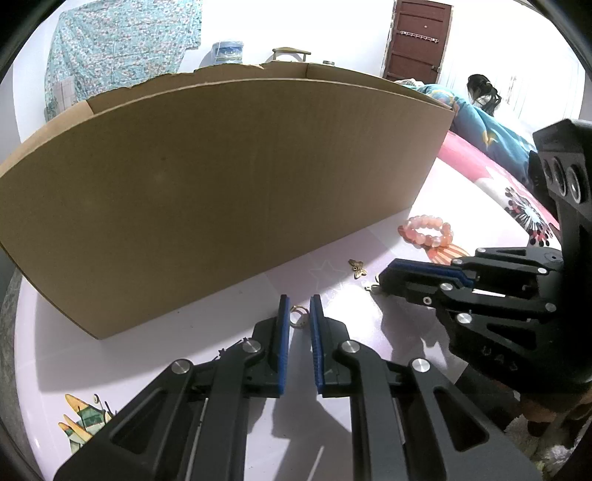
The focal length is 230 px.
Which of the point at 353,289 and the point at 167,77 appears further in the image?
the point at 167,77

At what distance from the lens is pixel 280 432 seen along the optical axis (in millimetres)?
82

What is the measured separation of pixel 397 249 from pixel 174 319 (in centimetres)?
16.5

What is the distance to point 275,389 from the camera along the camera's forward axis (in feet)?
0.211

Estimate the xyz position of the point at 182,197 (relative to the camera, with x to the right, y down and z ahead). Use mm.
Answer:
(-40, -18, 72)

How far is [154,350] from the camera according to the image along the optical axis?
0.099m

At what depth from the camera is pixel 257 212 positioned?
9.9 centimetres

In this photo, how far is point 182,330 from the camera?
10.9cm

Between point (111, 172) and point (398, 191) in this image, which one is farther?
point (398, 191)

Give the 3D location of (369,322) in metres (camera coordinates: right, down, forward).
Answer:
(0.044, 0.044, 0.127)

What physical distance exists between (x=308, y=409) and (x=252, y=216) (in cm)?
9.7

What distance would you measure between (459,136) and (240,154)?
70.2 centimetres

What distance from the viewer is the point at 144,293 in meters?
0.092

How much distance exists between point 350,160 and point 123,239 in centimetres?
10.9

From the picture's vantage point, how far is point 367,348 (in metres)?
0.074

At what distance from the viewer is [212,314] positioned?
11.9 centimetres

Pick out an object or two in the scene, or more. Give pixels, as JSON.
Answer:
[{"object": "small gold ring", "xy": [298, 317]}]
